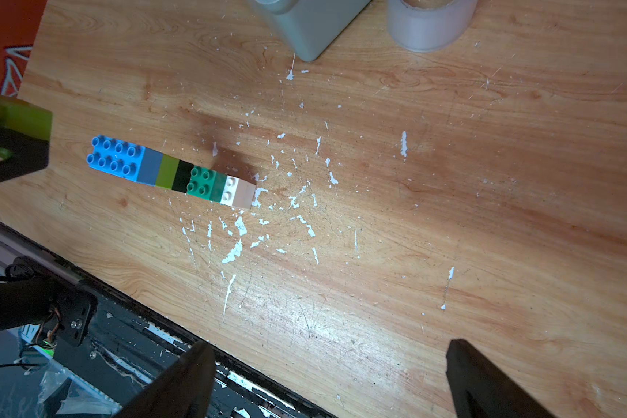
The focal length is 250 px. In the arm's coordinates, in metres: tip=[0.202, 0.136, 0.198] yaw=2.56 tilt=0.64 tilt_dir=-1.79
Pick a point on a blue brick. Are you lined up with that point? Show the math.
Blue brick: pixel (121, 159)
Going straight down, the gripper lands at: (374, 284)
Gap right in the image ~ -0.220 m
Gap up in the image ~ 0.113 m
Image right, in the arm's axes = (cos(yaw), sin(yaw)) = (cos(2.56), sin(2.56)) = (-0.836, 0.549)
Image up, in the arm's axes = (-sin(yaw), cos(yaw)) = (-0.549, -0.836)
Move = gap right * image right + gap up * image up = -0.220 * (-0.836, 0.549) + 0.113 * (-0.549, -0.836) = (0.122, -0.215) m
Goal = tip + move = (0.202, 0.136) + (0.122, -0.215) = (0.324, -0.079) m
Length of the move = sqrt(0.122**2 + (-0.215)**2) = 0.247 m
Lined up (within 0.02 m)? 0.247 >= 0.02, so no
